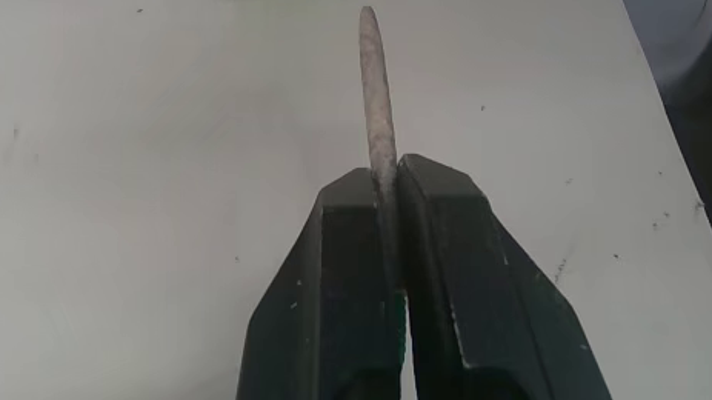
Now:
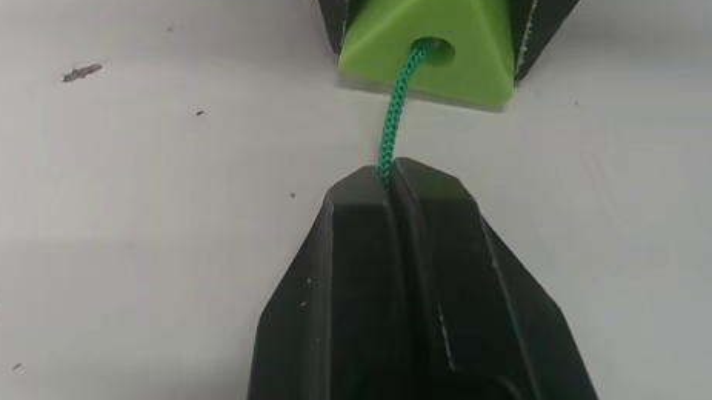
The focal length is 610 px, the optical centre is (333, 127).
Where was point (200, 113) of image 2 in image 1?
[140, 10]
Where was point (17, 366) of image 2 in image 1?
[36, 155]
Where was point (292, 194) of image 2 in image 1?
[200, 55]
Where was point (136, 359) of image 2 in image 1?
[107, 147]
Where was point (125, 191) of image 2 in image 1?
[93, 57]
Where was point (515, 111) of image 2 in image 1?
[345, 2]
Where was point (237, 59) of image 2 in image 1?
out of view
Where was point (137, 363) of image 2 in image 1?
[108, 149]
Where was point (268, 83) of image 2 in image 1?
out of view
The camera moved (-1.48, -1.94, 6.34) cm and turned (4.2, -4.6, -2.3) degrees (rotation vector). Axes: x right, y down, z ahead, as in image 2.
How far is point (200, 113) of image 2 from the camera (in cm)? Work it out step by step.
Match in image 1: (140, 10)
Lens distortion: small
With the camera's turn undone = (140, 10) rotated by (-4.2, 4.6, 2.3) degrees = (198, 51)
Parallax in y = 51 - 113 = -62 px
Pixels from centre = 51 - 127 = -76 px
Depth = (focal length * move down - pixels from centre * move ahead) / parallax = (610 * (-1.94) - (-76) * 6.34) / (-62) = (-1183.4 - (-481.84)) / (-62) = -701.56 / (-62) = 11.3 cm
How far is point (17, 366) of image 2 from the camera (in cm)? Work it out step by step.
Match in image 1: (36, 155)
Lens distortion: small
With the camera's turn undone = (36, 155) rotated by (-4.2, 4.6, 2.3) degrees = (91, 188)
Parallax in y = 188 - 366 = -178 px
Pixels from centre = 188 - 127 = 61 px
Depth = (focal length * move down - pixels from centre * move ahead) / parallax = (610 * (-1.94) - 61 * 6.34) / (-178) = (-1183.4 - 386.74) / (-178) = -1570.14 / (-178) = 8.8 cm
